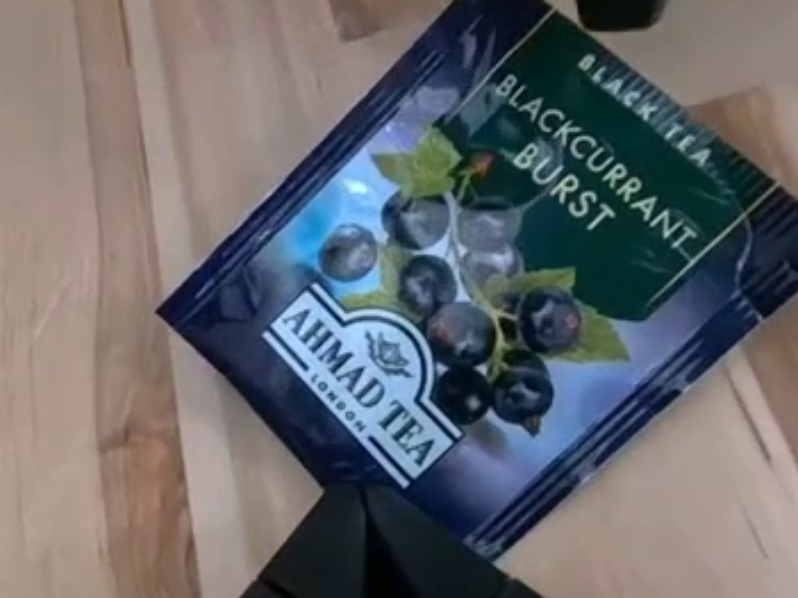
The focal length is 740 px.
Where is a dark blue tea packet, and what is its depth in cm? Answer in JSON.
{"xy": [521, 248], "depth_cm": 11.3}
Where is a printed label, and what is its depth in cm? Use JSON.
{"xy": [360, 355], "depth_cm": 11.5}
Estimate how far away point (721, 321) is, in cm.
10.2
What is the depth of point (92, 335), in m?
0.128
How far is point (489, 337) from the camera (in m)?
0.110
